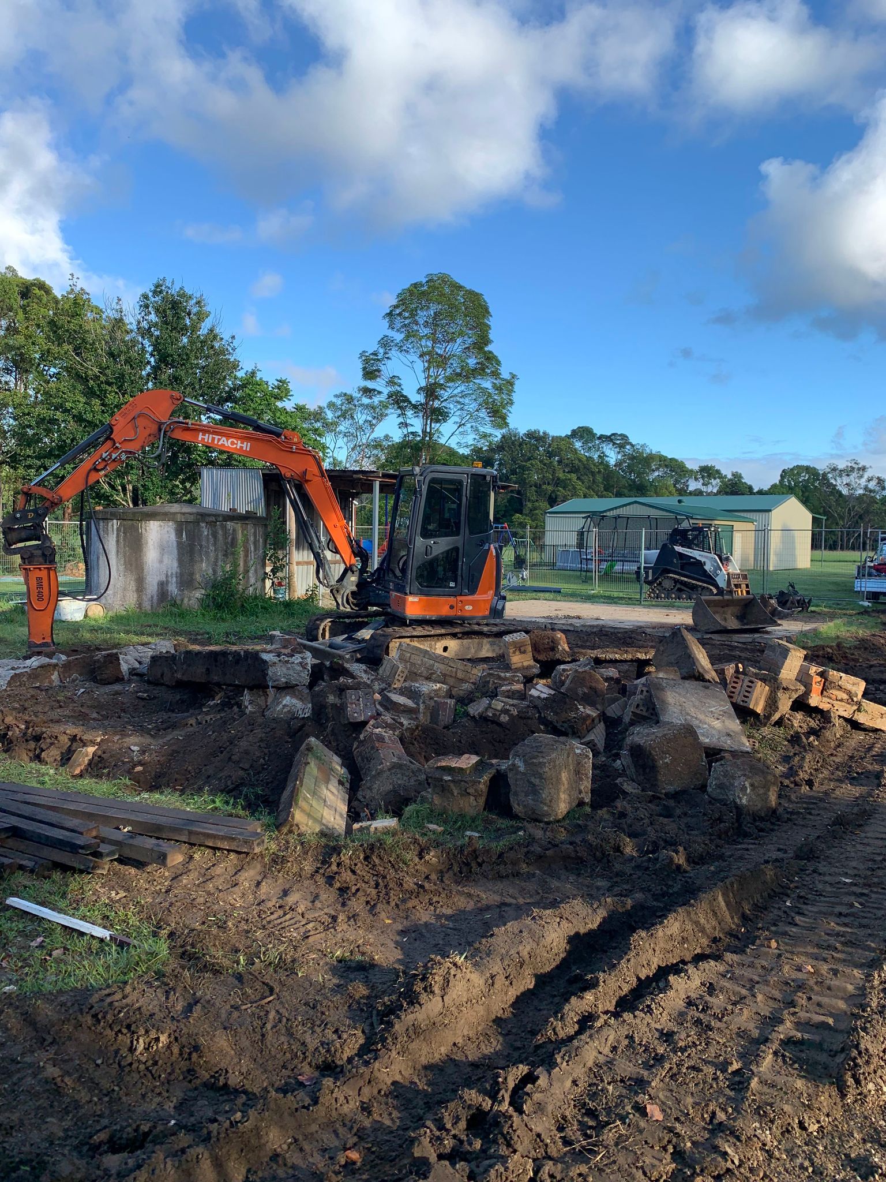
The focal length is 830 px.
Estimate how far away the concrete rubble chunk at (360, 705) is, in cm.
692.6
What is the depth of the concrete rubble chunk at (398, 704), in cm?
768.8
